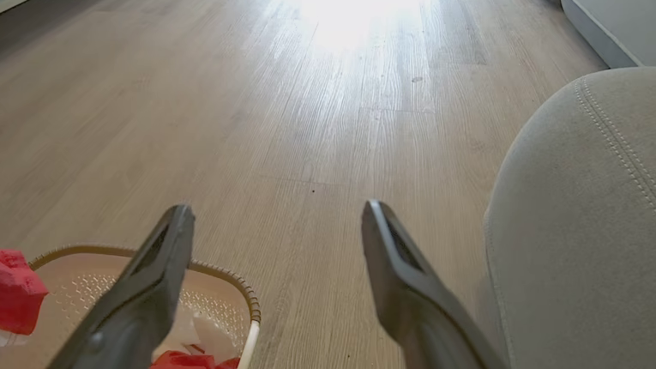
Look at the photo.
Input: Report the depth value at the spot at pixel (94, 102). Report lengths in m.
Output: 1.059
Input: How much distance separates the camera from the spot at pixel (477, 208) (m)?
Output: 0.807
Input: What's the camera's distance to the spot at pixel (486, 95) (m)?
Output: 1.123
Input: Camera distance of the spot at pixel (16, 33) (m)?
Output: 1.426
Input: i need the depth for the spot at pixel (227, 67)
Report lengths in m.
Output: 1.221
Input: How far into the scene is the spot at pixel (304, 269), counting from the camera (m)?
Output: 0.690
